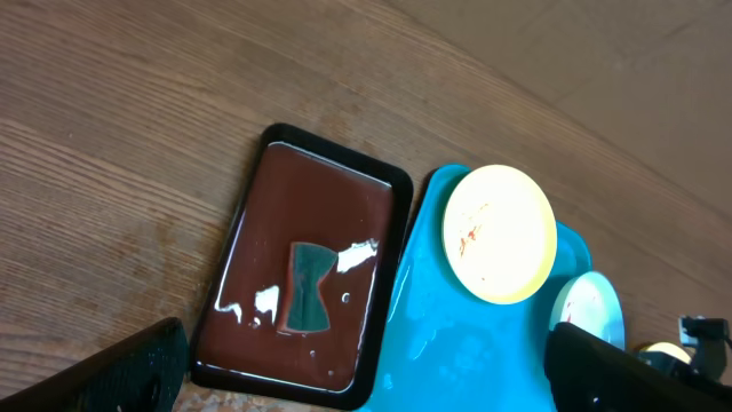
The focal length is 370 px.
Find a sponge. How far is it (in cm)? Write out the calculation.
Pixel: (303, 319)
Endpoints: (302, 332), (315, 244)
Apparent span = sqrt((315 - 302)^2 + (332 - 244)^2) = 89 px
Physical span ≈ 9.7 cm
Depth = focal length * physical span / apparent span = 370 * 9.7 / 89 = 40.3 cm
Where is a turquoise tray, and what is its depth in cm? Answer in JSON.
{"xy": [461, 359], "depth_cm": 47.2}
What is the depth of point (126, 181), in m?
0.37
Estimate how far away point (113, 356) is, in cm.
7.0
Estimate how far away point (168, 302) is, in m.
0.36
